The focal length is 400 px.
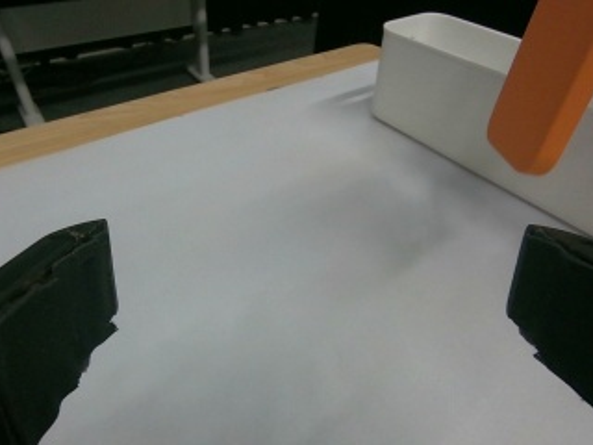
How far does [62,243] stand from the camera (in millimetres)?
73

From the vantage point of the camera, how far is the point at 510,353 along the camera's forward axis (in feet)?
0.823

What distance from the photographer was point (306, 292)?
26.9 centimetres

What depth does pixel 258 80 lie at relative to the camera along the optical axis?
543 mm

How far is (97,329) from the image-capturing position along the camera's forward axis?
0.079 meters

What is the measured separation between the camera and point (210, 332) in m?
0.239

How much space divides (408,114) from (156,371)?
13.00 inches

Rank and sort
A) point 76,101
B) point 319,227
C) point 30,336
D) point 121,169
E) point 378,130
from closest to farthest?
point 30,336 → point 319,227 → point 121,169 → point 378,130 → point 76,101

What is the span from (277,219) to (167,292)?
0.102 m

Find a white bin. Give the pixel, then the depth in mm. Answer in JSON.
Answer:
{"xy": [477, 102], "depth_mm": 352}

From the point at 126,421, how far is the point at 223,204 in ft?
0.566

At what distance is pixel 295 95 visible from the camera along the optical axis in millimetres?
478

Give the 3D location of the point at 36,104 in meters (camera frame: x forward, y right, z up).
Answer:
(1.555, -1.049, 0.474)

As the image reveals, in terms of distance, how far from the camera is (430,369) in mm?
237

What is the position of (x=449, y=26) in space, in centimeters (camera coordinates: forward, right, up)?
(43.4, 16.1, 20.7)

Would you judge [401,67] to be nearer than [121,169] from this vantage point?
No

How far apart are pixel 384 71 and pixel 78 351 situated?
15.73 inches

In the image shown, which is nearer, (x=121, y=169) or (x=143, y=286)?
(x=143, y=286)
